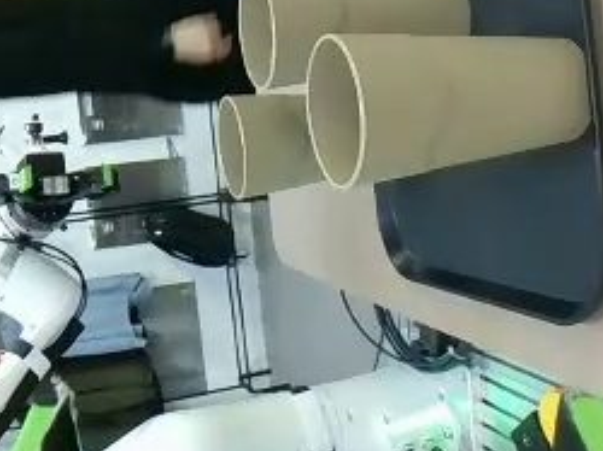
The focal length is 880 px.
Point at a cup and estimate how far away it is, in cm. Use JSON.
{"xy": [290, 8], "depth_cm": 57.2}
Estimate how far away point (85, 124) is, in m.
4.259
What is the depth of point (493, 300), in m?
0.626
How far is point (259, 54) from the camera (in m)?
0.648
